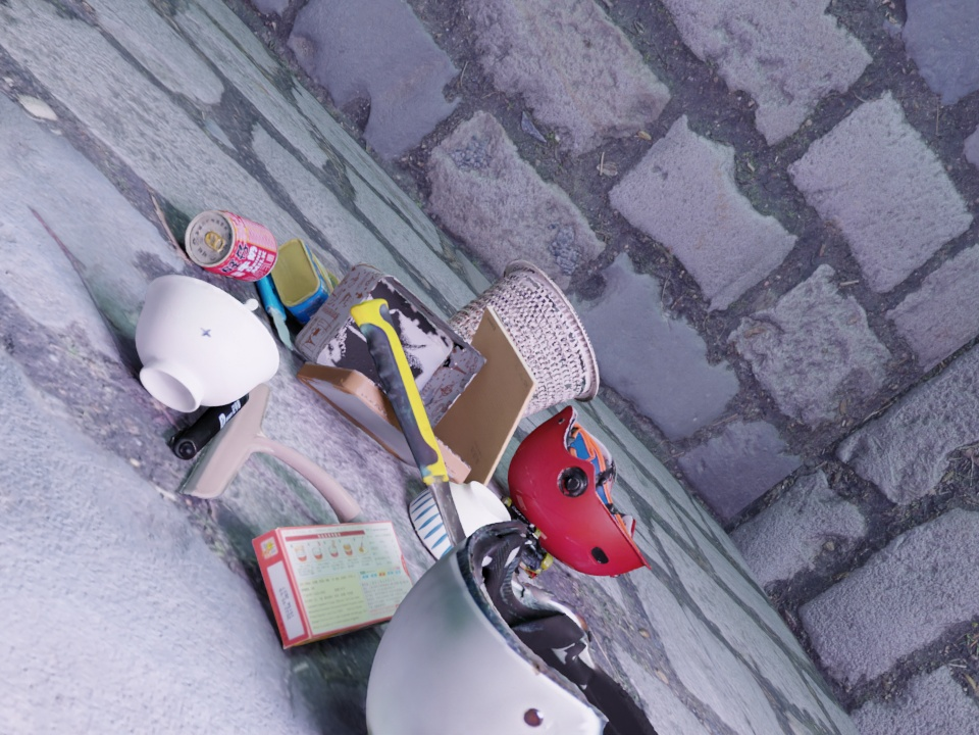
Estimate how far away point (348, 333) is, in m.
1.209
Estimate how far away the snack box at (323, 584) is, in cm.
68.6
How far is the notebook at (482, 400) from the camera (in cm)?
107.8
